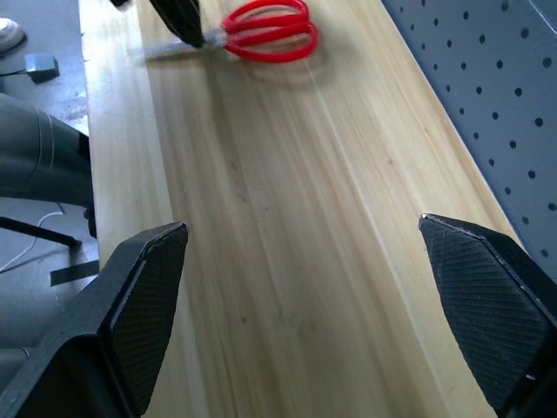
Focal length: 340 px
Does the surface at (469,339) appear closer to the camera than the surface at (237,262) in this picture? (Y/N)

Y

how far away is the surface at (333,88) from the camera in this shot

290 mm

I'd like to know which is nearer the camera: the surface at (359,95) or the surface at (137,368).

the surface at (137,368)

Checking: how far is the surface at (452,288) from my camera right now?

87 mm

